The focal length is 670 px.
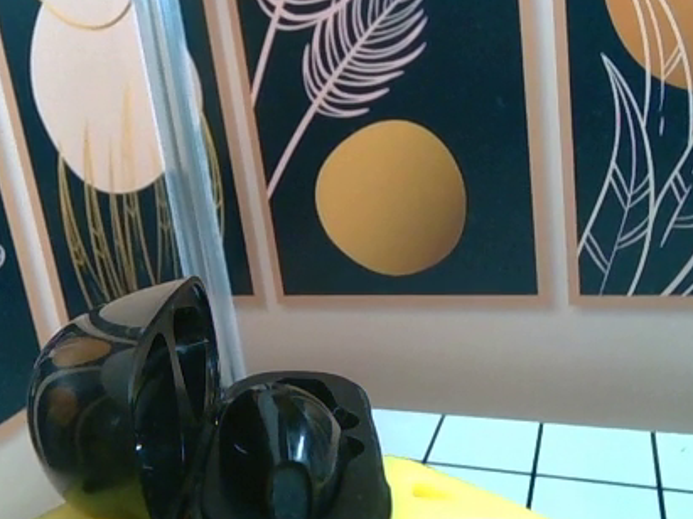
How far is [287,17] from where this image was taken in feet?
2.44

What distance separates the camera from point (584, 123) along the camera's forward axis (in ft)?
2.22

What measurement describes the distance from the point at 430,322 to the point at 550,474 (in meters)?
0.23

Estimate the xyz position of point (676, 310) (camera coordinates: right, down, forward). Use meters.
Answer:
(0.330, 0.051, 0.700)

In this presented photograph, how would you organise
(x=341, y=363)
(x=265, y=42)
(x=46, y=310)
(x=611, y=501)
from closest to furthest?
1. (x=611, y=501)
2. (x=46, y=310)
3. (x=265, y=42)
4. (x=341, y=363)

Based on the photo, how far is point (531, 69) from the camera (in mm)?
678

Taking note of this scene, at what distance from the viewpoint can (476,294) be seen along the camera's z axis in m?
0.77

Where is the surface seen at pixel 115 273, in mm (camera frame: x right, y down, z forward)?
(-260, 16, 729)

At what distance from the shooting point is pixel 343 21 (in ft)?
2.38

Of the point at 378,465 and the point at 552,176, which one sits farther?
the point at 552,176

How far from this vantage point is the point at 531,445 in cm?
66.5

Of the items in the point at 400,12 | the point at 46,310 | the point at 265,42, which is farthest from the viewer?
the point at 265,42

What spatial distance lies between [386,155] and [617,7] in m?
0.27

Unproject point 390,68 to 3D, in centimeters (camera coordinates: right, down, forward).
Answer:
(4.6, -20.7, 72.4)

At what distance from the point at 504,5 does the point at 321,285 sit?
0.38 metres

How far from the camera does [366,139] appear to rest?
757 mm

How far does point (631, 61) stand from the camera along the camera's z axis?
64.7 cm

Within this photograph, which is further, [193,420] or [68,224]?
[68,224]

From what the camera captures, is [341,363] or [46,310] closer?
[46,310]

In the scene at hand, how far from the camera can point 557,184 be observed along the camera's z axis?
0.70 metres

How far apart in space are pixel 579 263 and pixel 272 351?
395 mm

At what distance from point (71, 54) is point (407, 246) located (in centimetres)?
42.2

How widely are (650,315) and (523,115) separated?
24.2 cm
